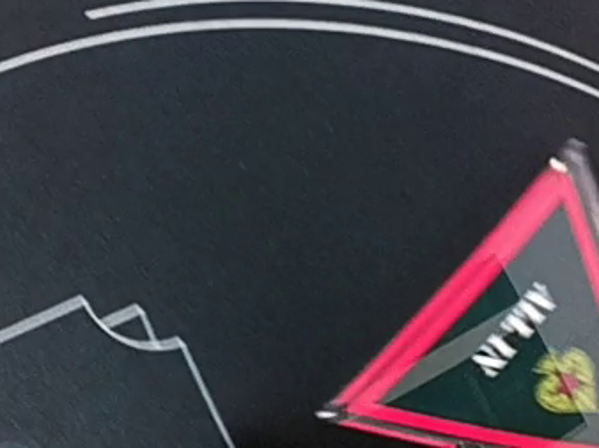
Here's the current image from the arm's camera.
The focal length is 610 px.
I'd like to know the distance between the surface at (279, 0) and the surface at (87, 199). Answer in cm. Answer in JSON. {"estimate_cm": 5.7}
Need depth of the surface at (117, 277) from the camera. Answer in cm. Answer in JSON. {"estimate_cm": 10.9}
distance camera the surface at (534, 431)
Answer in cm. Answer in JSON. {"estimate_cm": 10.4}
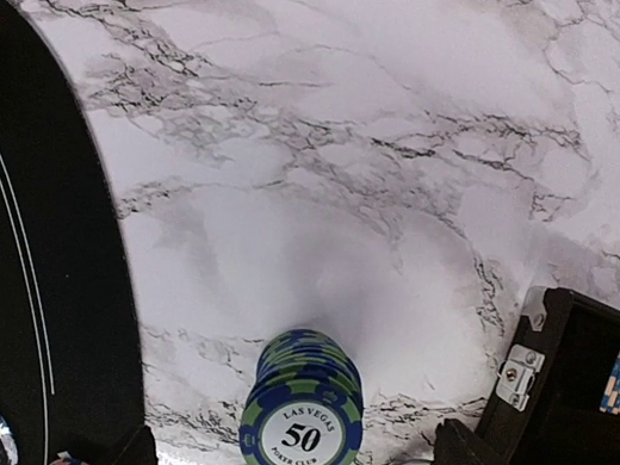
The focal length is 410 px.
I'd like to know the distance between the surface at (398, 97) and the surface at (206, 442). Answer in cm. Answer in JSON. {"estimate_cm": 18.2}
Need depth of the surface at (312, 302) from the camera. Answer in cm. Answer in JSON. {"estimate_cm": 17.5}
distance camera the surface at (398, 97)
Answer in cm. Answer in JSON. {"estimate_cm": 18.0}
